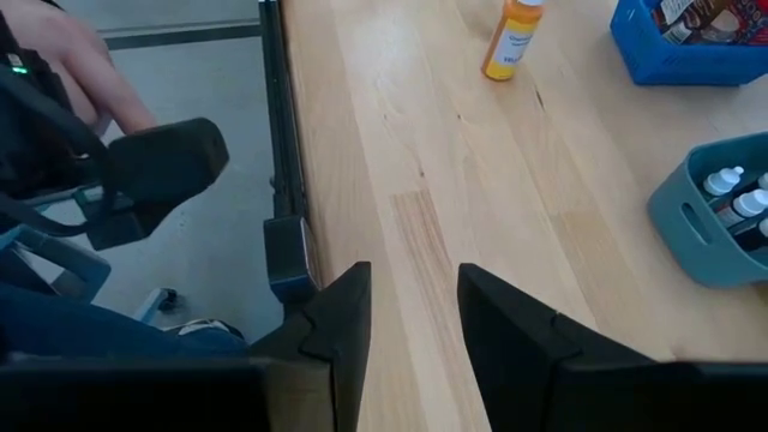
> If the camera pans right, does the orange bottle @ column 523, row 28 leave the frame later or earlier than whatever is at the centre right now?
later
> Sliding the camera sideways to centre the small white bottle @ column 748, row 205, which way should it move, left or right?
right
> To stop the white cap @ column 721, row 181 from being pushed sideways into the orange bottle @ column 523, row 28, which side of the white cap @ column 721, row 181 should a stopper go on, right or left, as the camera sees it?
left
> Would pulling the white cap @ column 721, row 181 to the right bring it closer to the centre of the photo?
no
